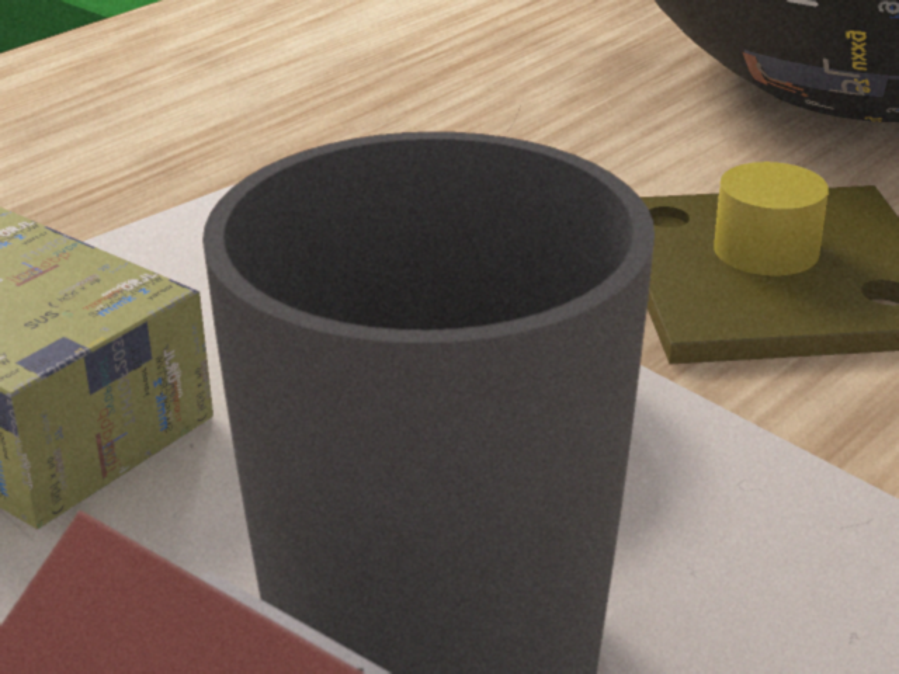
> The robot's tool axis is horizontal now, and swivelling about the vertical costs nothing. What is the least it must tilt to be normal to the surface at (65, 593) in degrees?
57
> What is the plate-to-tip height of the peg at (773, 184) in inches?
1.0
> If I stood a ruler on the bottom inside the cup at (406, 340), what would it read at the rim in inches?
4.6
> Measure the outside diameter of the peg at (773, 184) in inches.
1.5
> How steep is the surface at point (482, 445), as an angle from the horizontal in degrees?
88
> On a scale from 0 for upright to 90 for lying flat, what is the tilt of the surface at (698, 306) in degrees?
90
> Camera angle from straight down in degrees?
58
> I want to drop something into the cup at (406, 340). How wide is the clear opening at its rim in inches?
3.3
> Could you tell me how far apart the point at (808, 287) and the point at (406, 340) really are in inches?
10.8
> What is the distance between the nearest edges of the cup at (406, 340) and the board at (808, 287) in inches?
4.4
